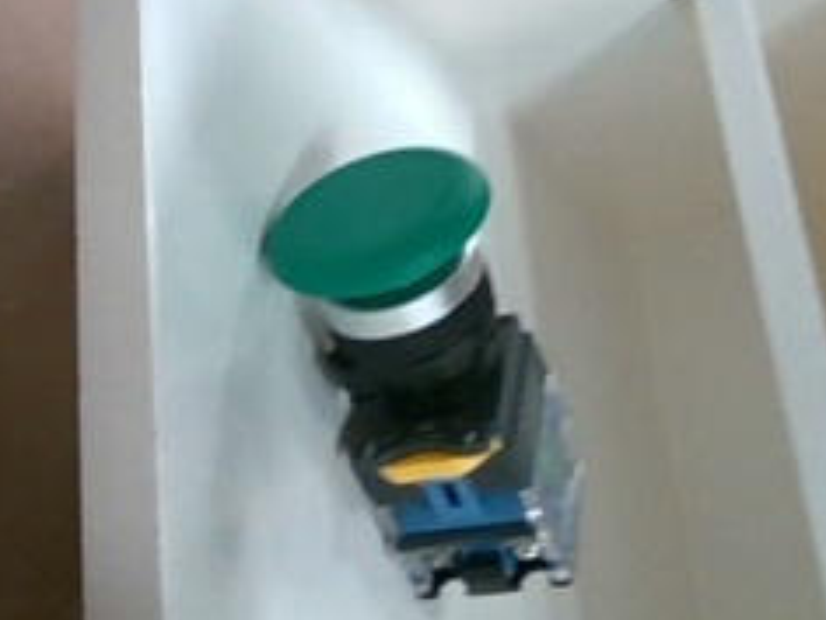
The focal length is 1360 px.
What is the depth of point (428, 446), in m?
0.227
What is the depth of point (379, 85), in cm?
30.3
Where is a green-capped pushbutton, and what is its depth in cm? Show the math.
Position in the image: (383, 229)
Endpoints: (272, 267), (488, 195)
Span in pixels = sqrt((488 - 272)^2 + (267 - 195)^2) = 228 px
Real span ≈ 3.8 cm
Depth = focal length * real span / span in pixels = 1360 * 3.8 / 228 = 22.7 cm
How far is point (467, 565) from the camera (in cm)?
24.8
